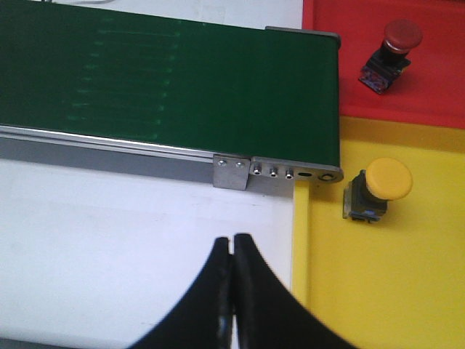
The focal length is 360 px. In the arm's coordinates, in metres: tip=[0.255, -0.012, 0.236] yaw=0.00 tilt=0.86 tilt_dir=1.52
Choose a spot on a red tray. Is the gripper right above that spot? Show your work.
Red tray: pixel (426, 96)
Where the gripper would land: (226, 325)
Gap right in the image: about 0.240 m
Gap up in the image: about 0.245 m
Image right, in the arm's axes = (cos(yaw), sin(yaw)) = (cos(0.00), sin(0.00)) = (1.000, 0.000)
Image up, in the arm's axes = (-sin(yaw), cos(yaw)) = (0.000, 1.000)
Move = gap right * image right + gap up * image up = 0.240 * (1.000, 0.000) + 0.245 * (0.000, 1.000) = (0.240, 0.245) m
Goal = tip + move = (0.255, -0.012) + (0.240, 0.245) = (0.495, 0.233) m
Length of the move = sqrt(0.240^2 + 0.245^2) = 0.343 m
Lined up (within 0.02 m)? 0.343 >= 0.02, so no
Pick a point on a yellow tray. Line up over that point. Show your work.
Yellow tray: pixel (383, 283)
Where the gripper would land: (226, 325)
Gap right in the image: about 0.144 m
Gap up in the image: about 0.033 m
Image right, in the arm's axes = (cos(yaw), sin(yaw)) = (cos(0.00), sin(0.00)) = (1.000, 0.000)
Image up, in the arm's axes = (-sin(yaw), cos(yaw)) = (0.000, 1.000)
Move = gap right * image right + gap up * image up = 0.144 * (1.000, 0.000) + 0.033 * (0.000, 1.000) = (0.144, 0.033) m
Goal = tip + move = (0.255, -0.012) + (0.144, 0.033) = (0.399, 0.021) m
Length of the move = sqrt(0.144^2 + 0.033^2) = 0.148 m
Lined up before the move (within 0.02 m)? 0.148 >= 0.02, so no
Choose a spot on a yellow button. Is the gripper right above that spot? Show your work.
Yellow button: pixel (389, 182)
Where the gripper would land: (226, 325)
Gap right in the image: about 0.134 m
Gap up in the image: about 0.099 m
Image right, in the arm's axes = (cos(yaw), sin(yaw)) = (cos(0.00), sin(0.00)) = (1.000, 0.000)
Image up, in the arm's axes = (-sin(yaw), cos(yaw)) = (0.000, 1.000)
Move = gap right * image right + gap up * image up = 0.134 * (1.000, 0.000) + 0.099 * (0.000, 1.000) = (0.134, 0.099) m
Goal = tip + move = (0.255, -0.012) + (0.134, 0.099) = (0.389, 0.087) m
Length of the move = sqrt(0.134^2 + 0.099^2) = 0.167 m
Lined up (within 0.02 m)? 0.167 >= 0.02, so no
